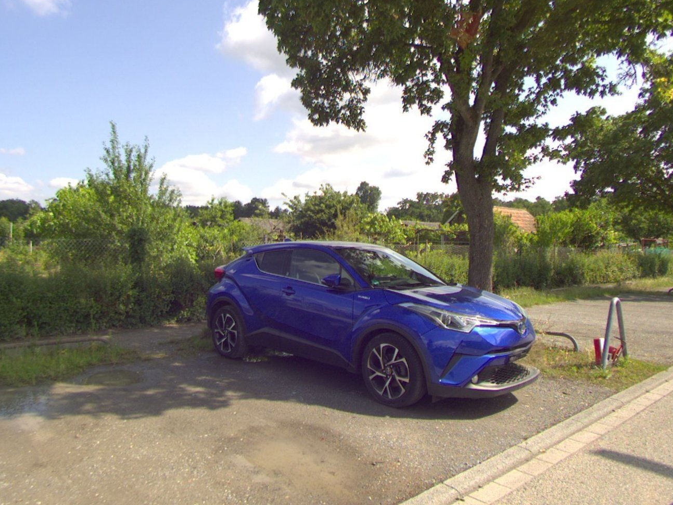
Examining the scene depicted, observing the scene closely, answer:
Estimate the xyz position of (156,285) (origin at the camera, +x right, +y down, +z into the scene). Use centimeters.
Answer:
(-327, 57, 906)

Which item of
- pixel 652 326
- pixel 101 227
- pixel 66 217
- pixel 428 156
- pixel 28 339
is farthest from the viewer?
pixel 66 217

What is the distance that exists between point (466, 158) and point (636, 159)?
39.2 feet

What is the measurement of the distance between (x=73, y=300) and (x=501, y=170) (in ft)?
23.0

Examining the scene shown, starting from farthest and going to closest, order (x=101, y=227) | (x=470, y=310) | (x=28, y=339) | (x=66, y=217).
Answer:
(x=66, y=217), (x=101, y=227), (x=28, y=339), (x=470, y=310)

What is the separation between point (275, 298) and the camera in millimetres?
6072

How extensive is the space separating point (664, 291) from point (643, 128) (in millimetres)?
5388

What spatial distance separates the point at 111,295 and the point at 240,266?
3229 millimetres

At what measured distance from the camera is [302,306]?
576 cm

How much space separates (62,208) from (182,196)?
10.8 ft

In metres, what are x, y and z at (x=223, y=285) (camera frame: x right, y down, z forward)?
(-1.53, 0.43, 6.85)

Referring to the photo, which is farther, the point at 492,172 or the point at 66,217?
the point at 66,217

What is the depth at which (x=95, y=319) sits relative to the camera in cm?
820

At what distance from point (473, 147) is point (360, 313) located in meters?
3.90

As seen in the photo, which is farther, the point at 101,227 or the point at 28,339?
the point at 101,227

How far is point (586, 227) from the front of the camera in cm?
2522

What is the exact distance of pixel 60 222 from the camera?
13.0 m

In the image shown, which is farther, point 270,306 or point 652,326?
point 652,326

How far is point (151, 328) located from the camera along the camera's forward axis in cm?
867

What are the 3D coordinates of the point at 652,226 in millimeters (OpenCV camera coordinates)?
(22592, -1861, 40293)

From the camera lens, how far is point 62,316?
7.70 metres

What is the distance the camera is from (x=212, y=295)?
693 centimetres

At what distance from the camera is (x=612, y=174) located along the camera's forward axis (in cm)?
1836
